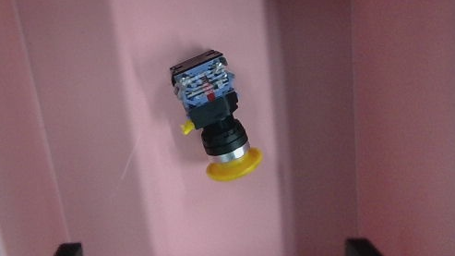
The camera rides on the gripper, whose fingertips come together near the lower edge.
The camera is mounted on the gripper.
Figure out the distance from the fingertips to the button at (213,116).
11.4 cm
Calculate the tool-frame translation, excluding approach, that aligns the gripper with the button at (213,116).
right by 0.8 cm, then up by 3.4 cm
